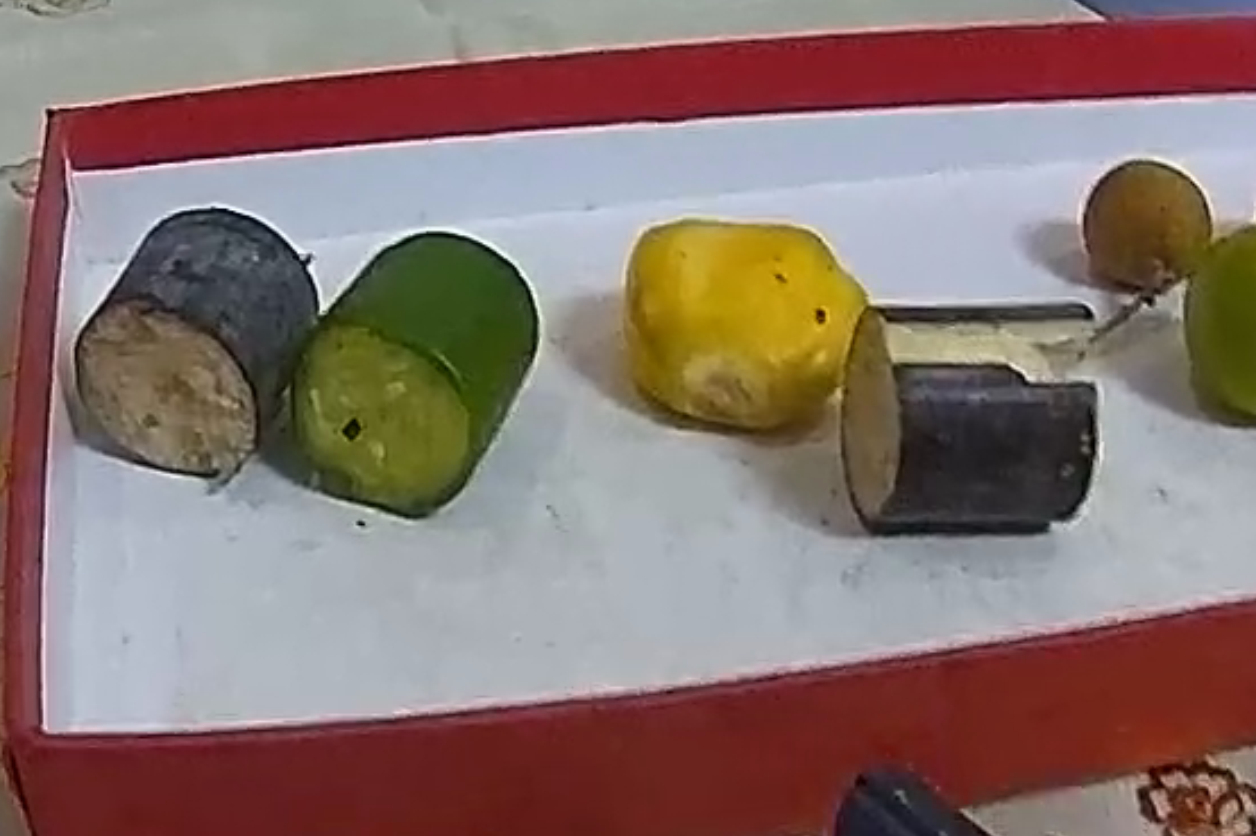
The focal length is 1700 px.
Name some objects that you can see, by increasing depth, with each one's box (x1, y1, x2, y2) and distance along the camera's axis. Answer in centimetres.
1. dark cylindrical piece: [839, 304, 1100, 535]; 24.3 cm
2. green cucumber piece: [292, 231, 540, 517]; 25.7 cm
3. dark cylindrical piece: [70, 206, 320, 478]; 26.6 cm
4. yellow bell pepper: [623, 220, 866, 433]; 27.9 cm
5. small brown ball: [1081, 159, 1215, 295]; 31.5 cm

